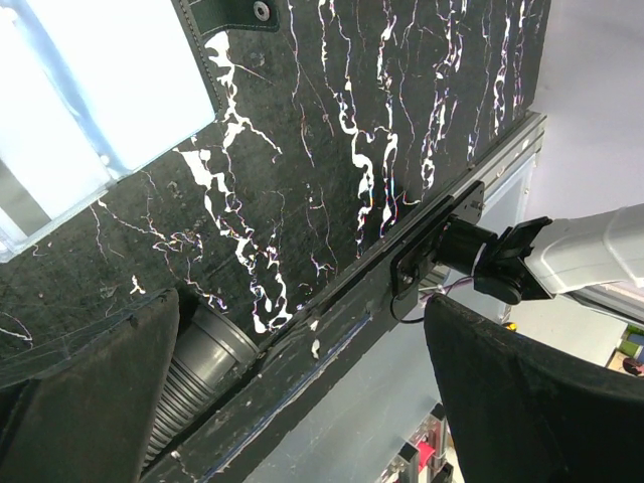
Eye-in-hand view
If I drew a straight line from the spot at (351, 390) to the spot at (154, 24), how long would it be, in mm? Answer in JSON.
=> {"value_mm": 479}
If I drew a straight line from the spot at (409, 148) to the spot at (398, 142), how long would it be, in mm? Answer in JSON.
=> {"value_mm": 22}
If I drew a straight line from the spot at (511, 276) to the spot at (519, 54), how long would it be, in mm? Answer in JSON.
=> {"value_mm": 286}
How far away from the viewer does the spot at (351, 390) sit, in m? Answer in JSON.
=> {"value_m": 0.563}
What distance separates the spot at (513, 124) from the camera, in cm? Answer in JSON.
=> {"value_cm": 63.1}
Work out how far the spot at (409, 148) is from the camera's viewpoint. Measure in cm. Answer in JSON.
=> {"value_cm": 44.3}
